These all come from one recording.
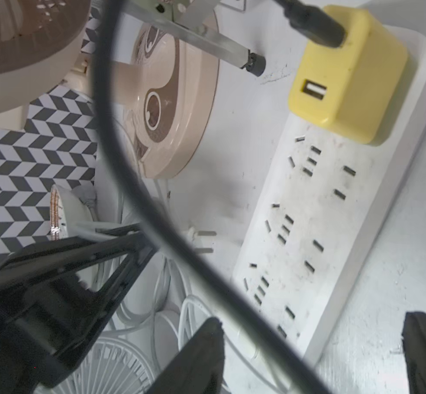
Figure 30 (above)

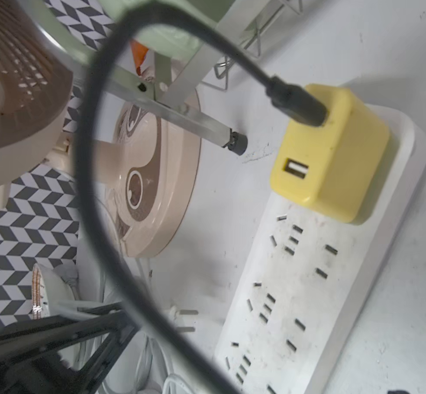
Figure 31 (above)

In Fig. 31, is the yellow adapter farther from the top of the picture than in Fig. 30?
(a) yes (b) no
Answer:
(a) yes
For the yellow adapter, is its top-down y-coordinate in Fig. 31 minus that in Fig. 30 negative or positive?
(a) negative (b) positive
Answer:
(b) positive
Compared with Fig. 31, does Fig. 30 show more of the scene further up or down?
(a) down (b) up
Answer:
(a) down
